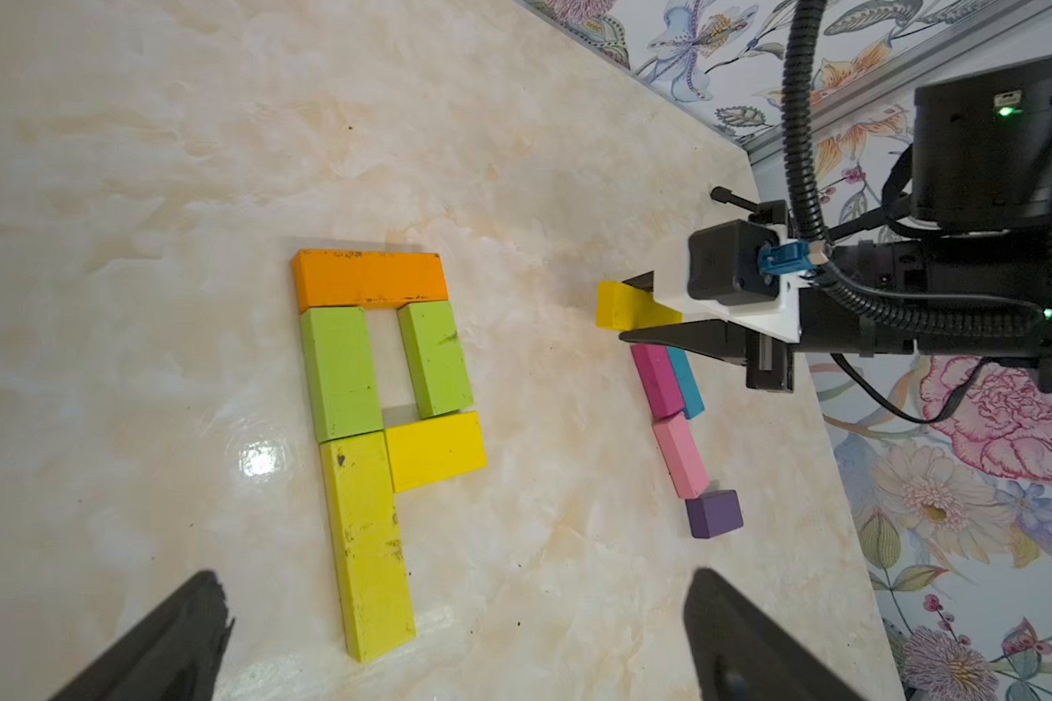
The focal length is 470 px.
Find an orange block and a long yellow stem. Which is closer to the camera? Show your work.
Orange block: pixel (371, 279), depth ≈ 25.0 cm
Long yellow stem: pixel (371, 547), depth ≈ 21.3 cm
Comparison: 21.3 < 25.0
Closer to the camera: long yellow stem
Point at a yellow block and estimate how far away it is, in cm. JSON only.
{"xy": [621, 305], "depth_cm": 30.2}
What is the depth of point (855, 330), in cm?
24.0
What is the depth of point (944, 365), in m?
0.59
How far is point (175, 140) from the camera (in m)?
0.22
